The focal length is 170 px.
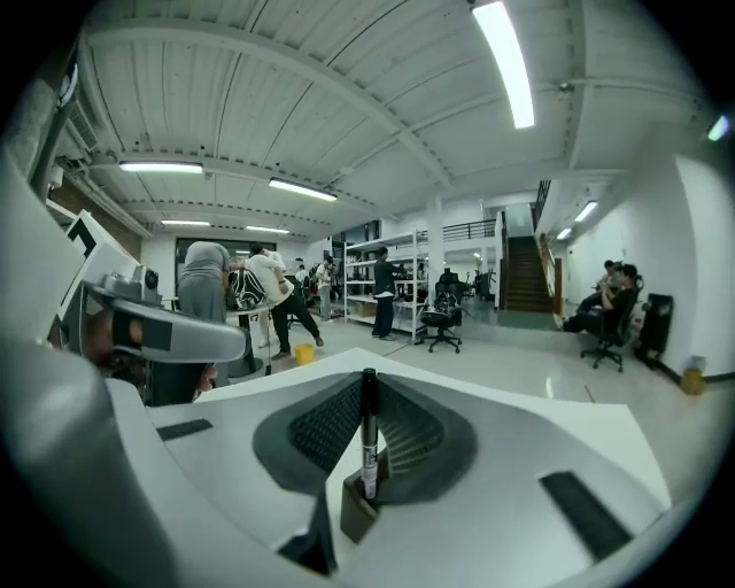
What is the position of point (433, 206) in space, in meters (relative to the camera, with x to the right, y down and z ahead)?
(1.240, -1.617, 3.023)

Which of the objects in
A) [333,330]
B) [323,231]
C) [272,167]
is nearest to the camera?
[272,167]

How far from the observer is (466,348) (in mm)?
2341

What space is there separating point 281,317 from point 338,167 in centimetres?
249.4

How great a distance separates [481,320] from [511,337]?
2.067 feet

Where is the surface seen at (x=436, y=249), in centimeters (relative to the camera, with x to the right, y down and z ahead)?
(125.1, -74.8, 301.9)

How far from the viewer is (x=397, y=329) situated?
305.8cm

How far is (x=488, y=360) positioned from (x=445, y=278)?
138.8cm

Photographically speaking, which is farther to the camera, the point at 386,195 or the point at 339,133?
the point at 386,195

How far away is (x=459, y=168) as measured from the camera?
7.589 ft

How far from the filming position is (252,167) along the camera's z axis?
2127 millimetres

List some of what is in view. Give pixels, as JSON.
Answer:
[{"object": "black pen", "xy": [368, 442]}, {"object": "small brown pen holder", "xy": [357, 515]}]

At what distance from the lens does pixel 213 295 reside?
3.547ft

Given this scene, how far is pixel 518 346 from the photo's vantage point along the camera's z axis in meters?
2.139

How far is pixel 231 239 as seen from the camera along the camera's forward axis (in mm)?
4763

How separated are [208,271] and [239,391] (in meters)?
1.333

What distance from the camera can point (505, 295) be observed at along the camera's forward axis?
3.623m

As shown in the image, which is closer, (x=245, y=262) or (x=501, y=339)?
(x=245, y=262)
